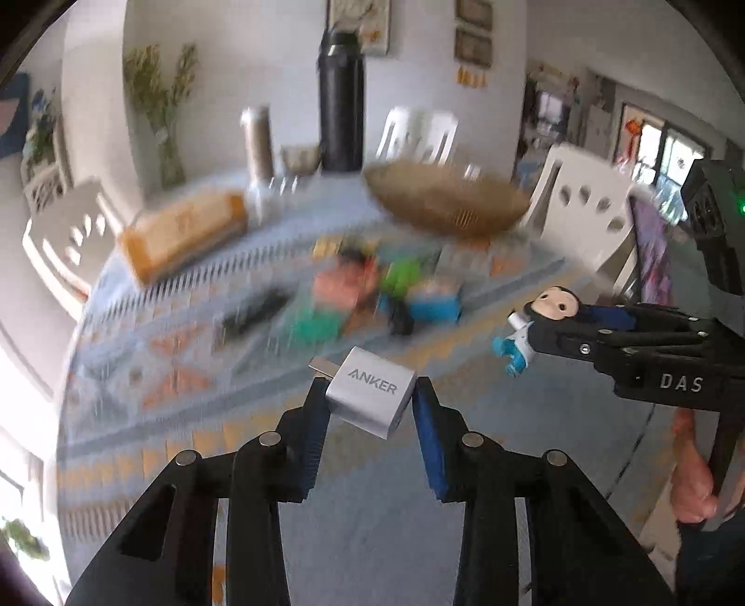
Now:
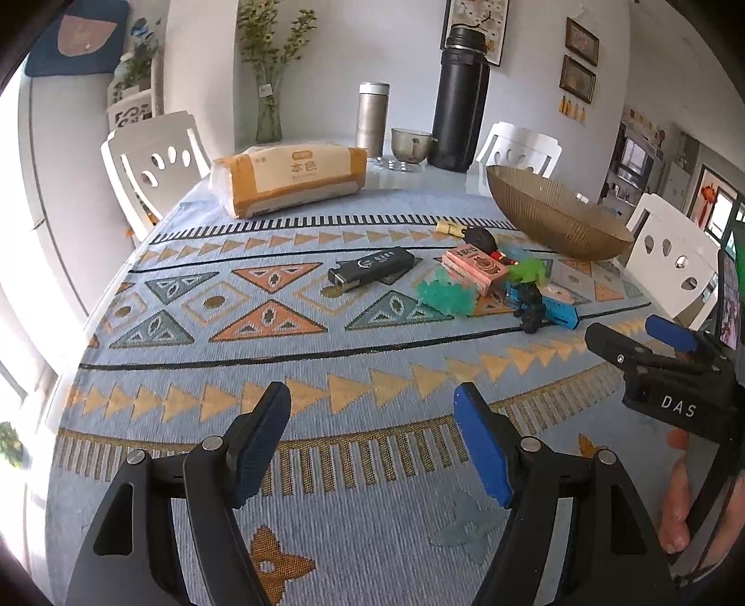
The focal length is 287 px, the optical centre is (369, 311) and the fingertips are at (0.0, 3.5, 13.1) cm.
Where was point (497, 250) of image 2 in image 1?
[371, 258]
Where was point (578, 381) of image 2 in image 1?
[458, 376]
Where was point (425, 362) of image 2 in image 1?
[297, 395]
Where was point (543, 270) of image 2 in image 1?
[425, 264]
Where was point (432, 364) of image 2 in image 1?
[302, 394]
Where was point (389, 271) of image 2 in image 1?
[268, 310]
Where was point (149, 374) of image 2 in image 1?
[104, 449]
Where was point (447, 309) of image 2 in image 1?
[313, 340]
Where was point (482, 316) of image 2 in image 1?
[356, 330]
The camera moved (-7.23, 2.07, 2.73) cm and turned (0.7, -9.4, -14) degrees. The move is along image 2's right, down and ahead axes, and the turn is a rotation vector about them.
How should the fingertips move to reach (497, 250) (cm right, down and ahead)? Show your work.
Match in image 1: (371, 258)
Lens distortion: too large to triangulate
Depth ≈ 28.7 cm
Right of the camera ≈ 14.0 cm
Down from the camera ≈ -6.7 cm
From the fingertips = (right, down, depth) − fingertips = (14.0, -6.7, 28.7) − (0.0, 3.5, 13.1) = (14.0, -10.2, 15.6) cm
Between the fingers? no
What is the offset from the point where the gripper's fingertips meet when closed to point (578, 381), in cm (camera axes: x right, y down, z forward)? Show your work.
Match in image 1: (458, 376)
Lens distortion: too large to triangulate
Depth ≈ 18.0 cm
Right of the camera ≈ 16.7 cm
Down from the camera ≈ 5.6 cm
From the fingertips = (right, down, depth) − fingertips = (16.7, 5.6, 18.0) − (0.0, 3.5, 13.1) = (16.7, 2.1, 4.9) cm
Between the fingers? no
